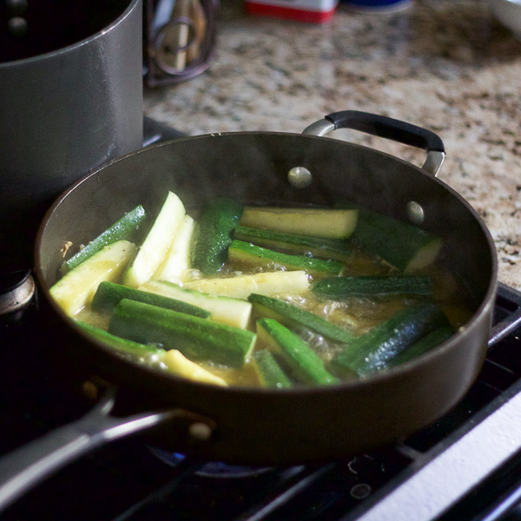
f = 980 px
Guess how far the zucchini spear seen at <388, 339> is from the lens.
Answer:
About 24.8 inches
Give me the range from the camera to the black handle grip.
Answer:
About 28.5 inches
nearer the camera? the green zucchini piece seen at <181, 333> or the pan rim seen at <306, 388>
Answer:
The pan rim
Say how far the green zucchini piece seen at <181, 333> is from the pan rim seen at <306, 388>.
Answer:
About 5.0 inches
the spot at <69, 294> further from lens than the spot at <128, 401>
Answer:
Yes
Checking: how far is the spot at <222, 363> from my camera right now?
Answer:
About 24.2 inches
